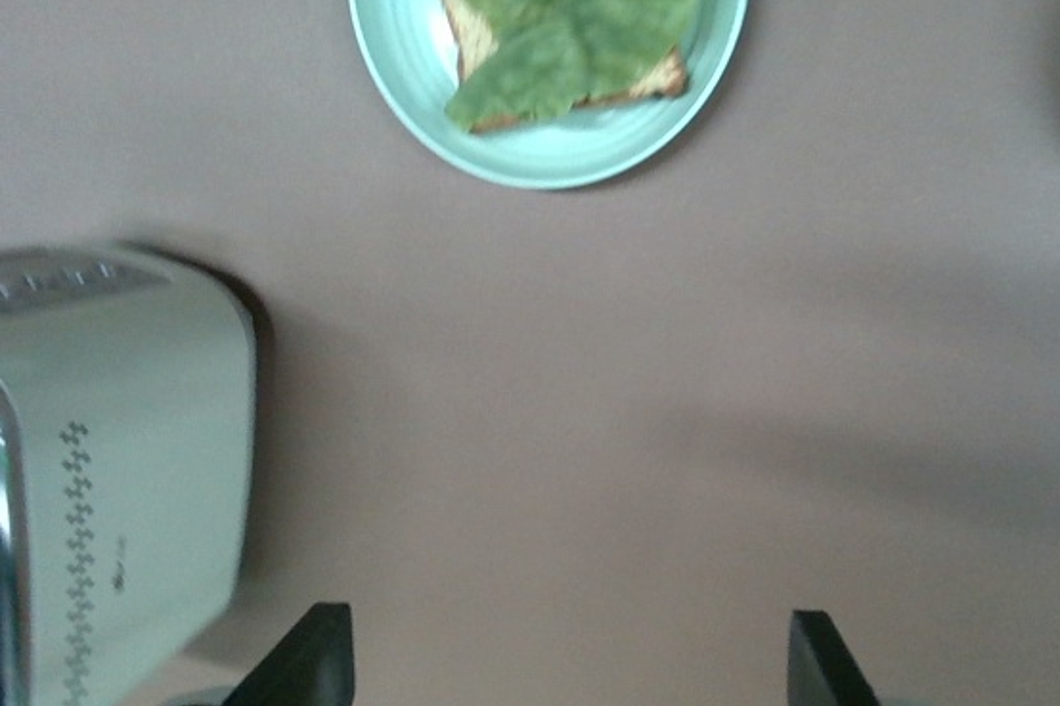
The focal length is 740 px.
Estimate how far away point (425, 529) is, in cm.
47.6
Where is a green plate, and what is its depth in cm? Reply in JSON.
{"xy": [406, 41], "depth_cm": 38.8}
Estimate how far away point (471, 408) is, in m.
0.448
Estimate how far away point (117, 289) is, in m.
0.375
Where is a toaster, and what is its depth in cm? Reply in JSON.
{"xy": [125, 343], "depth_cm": 35.3}
